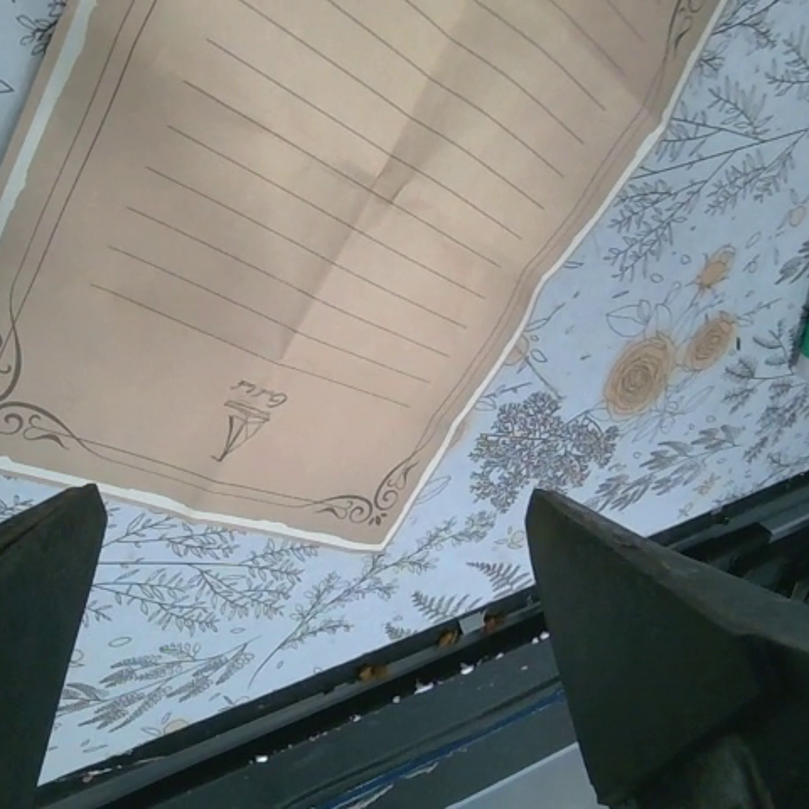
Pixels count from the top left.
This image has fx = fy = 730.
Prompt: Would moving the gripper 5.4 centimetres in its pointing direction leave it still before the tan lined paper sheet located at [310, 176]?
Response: Yes.

